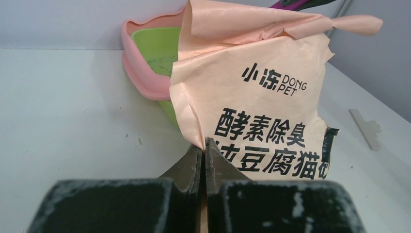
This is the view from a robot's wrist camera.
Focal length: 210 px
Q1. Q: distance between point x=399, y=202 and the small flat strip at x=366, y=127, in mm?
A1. ~215 millimeters

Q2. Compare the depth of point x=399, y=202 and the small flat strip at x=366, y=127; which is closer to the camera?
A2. Point x=399, y=202

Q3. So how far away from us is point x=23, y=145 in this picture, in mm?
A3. ~336 millimeters

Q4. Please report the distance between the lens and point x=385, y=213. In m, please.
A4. ~0.374 meters

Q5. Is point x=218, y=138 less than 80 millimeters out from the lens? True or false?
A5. False

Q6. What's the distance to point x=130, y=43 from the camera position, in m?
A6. ~0.440 meters

